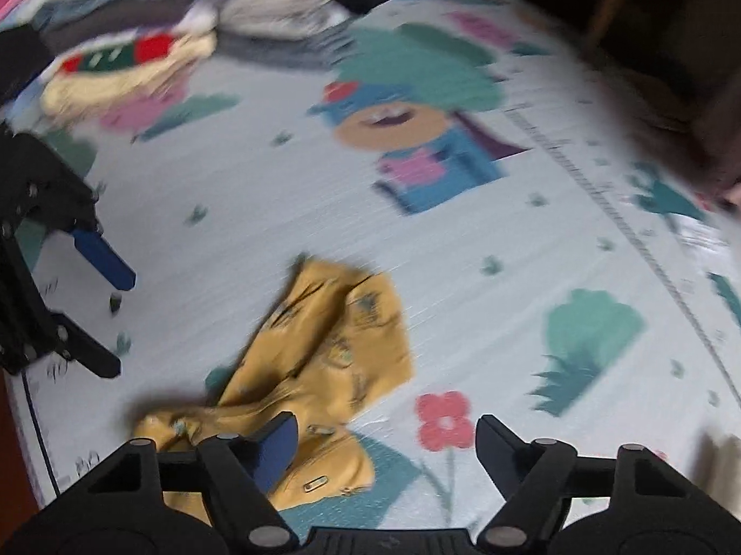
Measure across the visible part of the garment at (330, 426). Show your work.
Physical size ~ 14.9 cm
Endpoints: (251, 345), (373, 471)
Apparent size = sqrt((373 - 251)**2 + (471 - 345)**2) = 175 px
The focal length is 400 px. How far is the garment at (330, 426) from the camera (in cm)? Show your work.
Distance = focal length * physical size / apparent size = 400 * 14.9 / 175 = 34.1 cm
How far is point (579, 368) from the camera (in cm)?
38.9
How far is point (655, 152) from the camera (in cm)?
63.2
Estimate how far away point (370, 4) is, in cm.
41.9
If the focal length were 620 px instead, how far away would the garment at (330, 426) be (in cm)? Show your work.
Distance = focal length * physical size / apparent size = 620 * 14.9 / 175 = 52.8 cm
